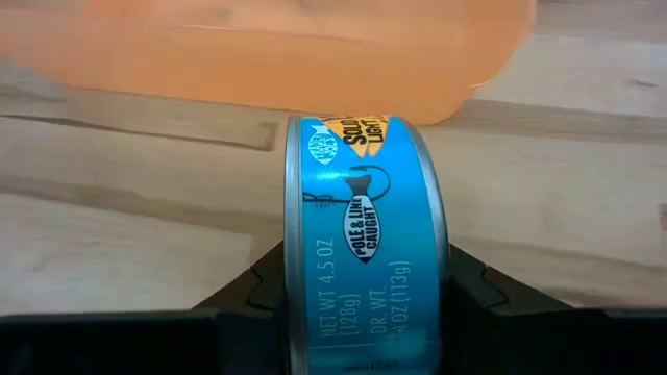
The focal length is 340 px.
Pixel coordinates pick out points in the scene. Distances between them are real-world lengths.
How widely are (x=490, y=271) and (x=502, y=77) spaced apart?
0.464 feet

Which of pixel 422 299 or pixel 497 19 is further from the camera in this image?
pixel 497 19

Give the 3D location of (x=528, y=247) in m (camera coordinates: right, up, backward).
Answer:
(0.090, -0.029, -0.153)

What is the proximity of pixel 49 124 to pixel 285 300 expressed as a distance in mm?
208

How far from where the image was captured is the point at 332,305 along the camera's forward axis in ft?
0.22

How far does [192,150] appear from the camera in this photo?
18.1 centimetres

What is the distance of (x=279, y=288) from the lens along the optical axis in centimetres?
6.7

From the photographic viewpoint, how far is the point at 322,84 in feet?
0.61

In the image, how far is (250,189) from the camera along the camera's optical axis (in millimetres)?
172

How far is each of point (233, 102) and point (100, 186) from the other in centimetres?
8.4

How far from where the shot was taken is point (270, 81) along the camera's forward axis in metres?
0.19

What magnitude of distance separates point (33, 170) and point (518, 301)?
0.24m

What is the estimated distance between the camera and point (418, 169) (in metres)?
0.08

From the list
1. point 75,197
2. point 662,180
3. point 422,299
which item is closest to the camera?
point 422,299

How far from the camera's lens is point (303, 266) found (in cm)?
6.9

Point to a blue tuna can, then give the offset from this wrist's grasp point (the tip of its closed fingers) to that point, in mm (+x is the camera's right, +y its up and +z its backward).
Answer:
(359, 259), offset (-5, 3, 41)

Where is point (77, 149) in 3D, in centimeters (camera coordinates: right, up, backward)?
(-14.2, 1.9, -18.7)

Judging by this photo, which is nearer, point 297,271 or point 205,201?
point 297,271
